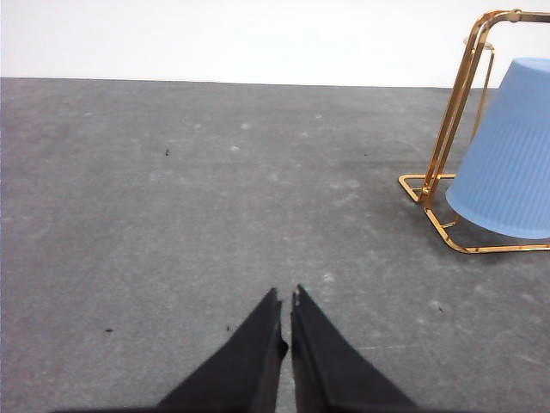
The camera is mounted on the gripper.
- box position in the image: no box in this image
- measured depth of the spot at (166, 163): 43.2 centimetres
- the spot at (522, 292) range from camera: 29.1 centimetres
